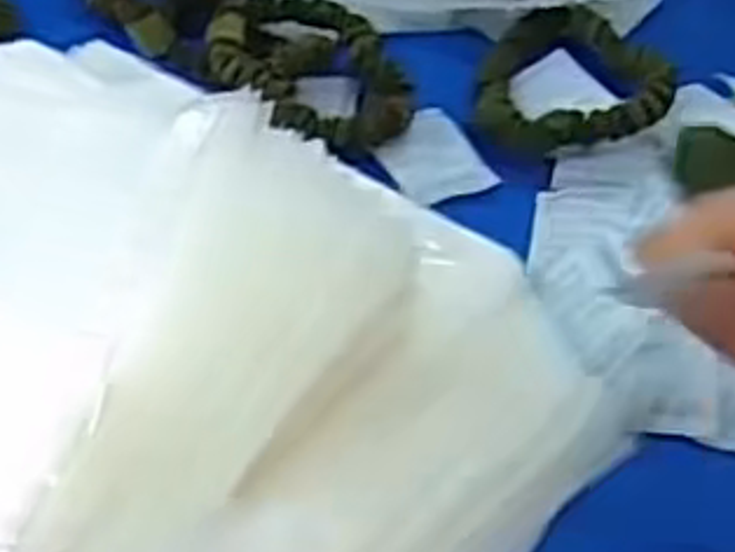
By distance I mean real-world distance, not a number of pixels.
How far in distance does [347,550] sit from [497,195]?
0.163 m

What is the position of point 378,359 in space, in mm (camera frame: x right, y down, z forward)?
(3, 23, 379)

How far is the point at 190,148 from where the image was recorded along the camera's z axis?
40.4 cm

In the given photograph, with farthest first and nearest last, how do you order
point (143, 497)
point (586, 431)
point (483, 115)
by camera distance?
point (483, 115)
point (586, 431)
point (143, 497)

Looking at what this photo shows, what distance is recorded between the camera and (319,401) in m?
0.364

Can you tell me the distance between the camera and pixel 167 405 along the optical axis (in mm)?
349

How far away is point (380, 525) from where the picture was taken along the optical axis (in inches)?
13.91

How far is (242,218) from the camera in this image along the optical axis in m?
0.387

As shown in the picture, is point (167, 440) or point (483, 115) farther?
point (483, 115)

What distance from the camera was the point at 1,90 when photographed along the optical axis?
44.6 centimetres

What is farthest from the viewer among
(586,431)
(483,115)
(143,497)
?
(483,115)

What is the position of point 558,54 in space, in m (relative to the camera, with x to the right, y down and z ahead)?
(0.071, -0.083, 0.514)

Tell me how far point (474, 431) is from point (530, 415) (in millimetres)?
19

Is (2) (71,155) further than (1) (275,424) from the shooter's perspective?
Yes

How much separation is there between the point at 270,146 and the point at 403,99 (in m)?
0.091

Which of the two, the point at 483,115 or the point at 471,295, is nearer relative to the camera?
the point at 471,295

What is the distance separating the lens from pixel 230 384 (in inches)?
14.05

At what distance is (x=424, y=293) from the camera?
0.398m

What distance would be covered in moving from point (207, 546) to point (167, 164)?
12.3 cm

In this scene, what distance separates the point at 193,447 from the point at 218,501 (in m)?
0.015

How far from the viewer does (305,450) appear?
356 mm

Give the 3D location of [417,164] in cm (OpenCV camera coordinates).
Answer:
(1.7, -3.9, 47.5)

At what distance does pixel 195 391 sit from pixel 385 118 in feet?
0.513
